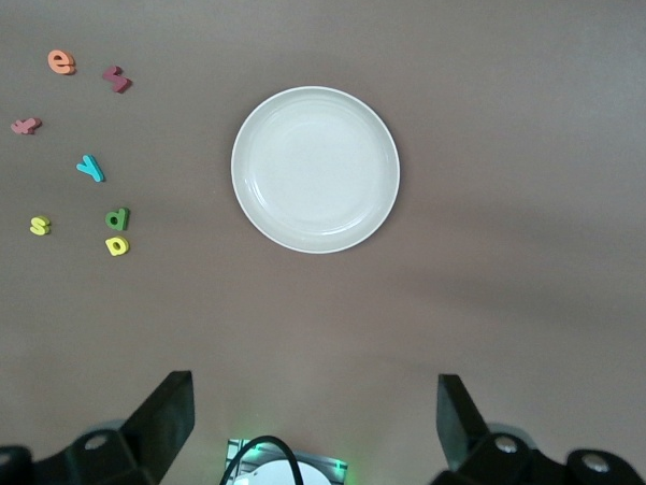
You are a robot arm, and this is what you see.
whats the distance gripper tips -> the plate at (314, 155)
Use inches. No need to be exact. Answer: ~15 inches
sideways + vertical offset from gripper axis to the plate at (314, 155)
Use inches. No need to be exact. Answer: 1 inch left, 4 inches up
